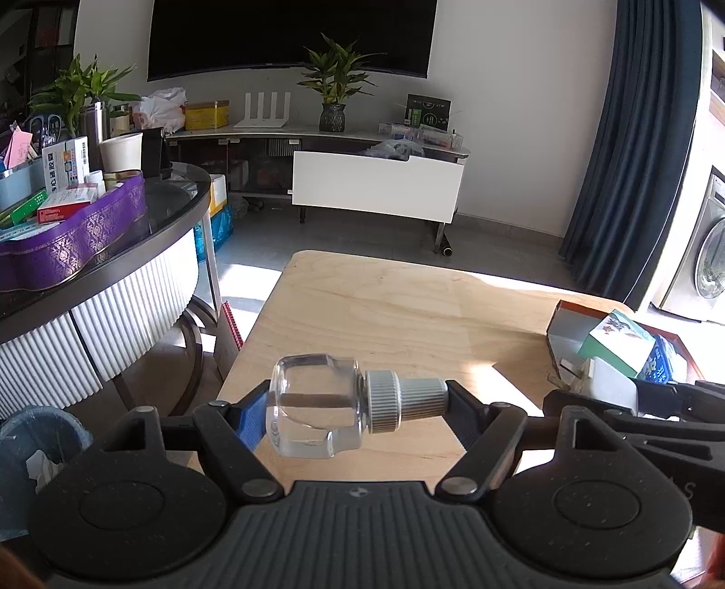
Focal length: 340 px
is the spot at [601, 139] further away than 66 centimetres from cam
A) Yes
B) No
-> A)
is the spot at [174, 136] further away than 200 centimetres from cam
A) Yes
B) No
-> B)
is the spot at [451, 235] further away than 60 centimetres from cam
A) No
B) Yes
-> B)
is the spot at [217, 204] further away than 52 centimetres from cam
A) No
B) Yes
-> B)
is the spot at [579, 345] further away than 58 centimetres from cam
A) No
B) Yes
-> A)
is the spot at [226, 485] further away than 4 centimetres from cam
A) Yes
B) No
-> A)
